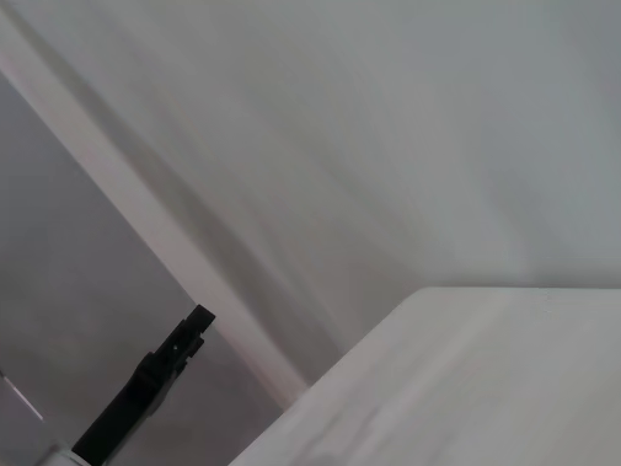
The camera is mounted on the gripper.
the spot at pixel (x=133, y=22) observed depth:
94.1 centimetres
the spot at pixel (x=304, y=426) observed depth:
75.1 centimetres
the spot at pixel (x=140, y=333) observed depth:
155.0 centimetres
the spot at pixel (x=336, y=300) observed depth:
105.6 centimetres
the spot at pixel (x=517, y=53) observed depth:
50.2 centimetres
